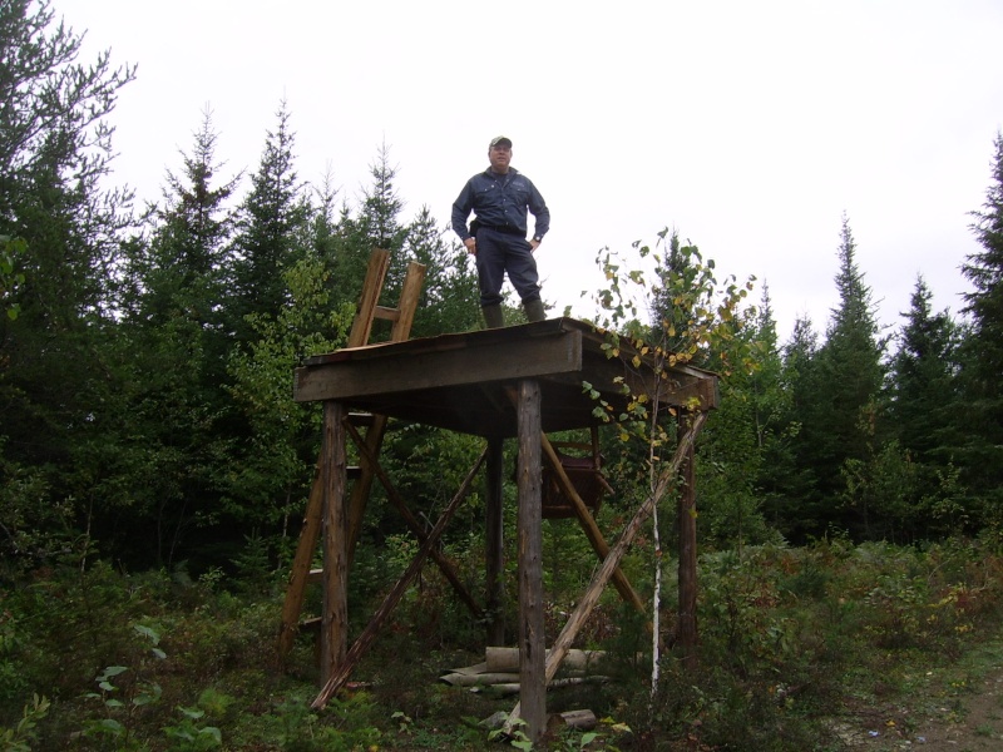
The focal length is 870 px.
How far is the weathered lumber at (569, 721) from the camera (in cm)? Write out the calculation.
Opposite edges: (548, 720), (597, 720)
Actual size: about 34.3 cm
Size in the image = 597 - 548 = 49 px
Depth = focal length * actual size / size in the image = 870 * 34.3 / 49 = 609.0 cm
